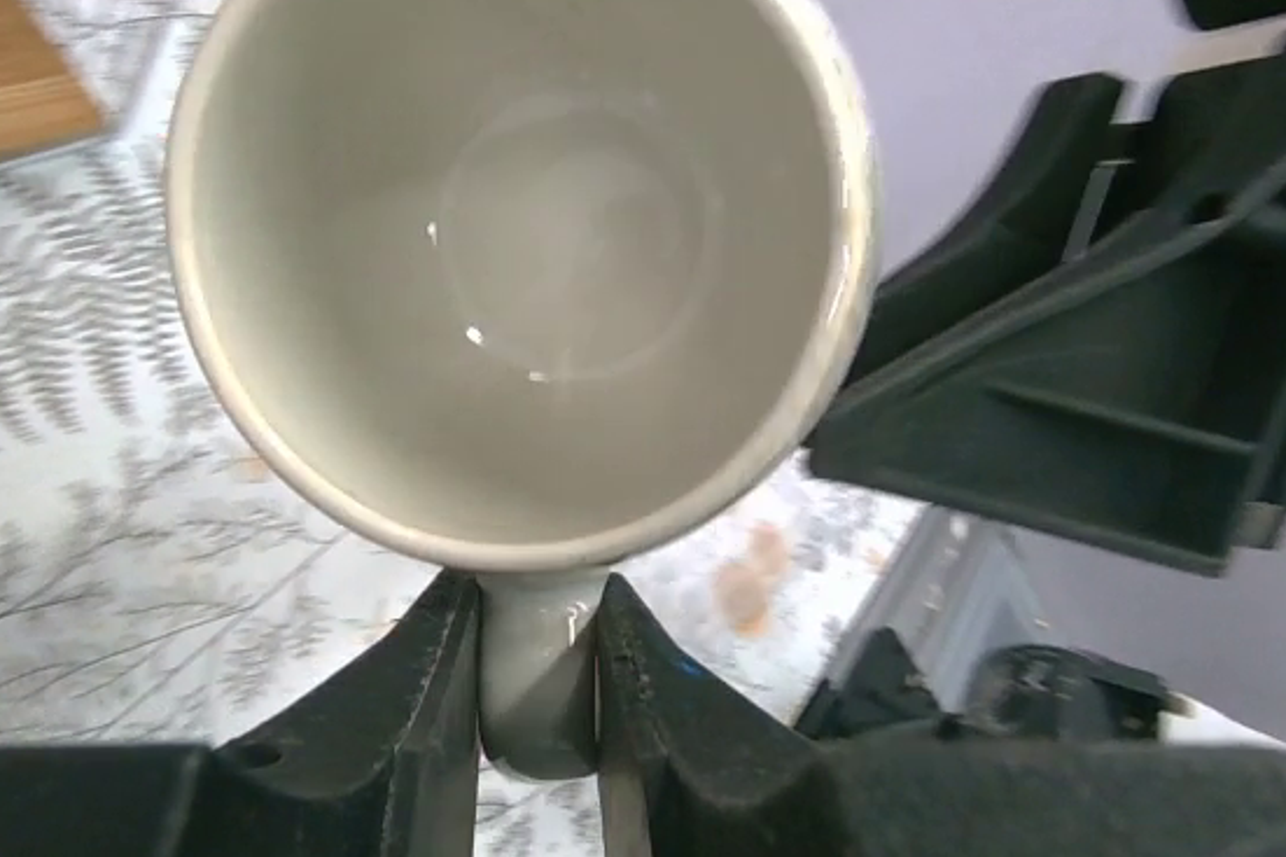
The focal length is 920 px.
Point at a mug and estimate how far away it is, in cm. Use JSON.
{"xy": [523, 183], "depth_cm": 13.6}
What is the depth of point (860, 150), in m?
0.11
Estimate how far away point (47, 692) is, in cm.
26.2
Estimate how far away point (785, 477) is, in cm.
52.6
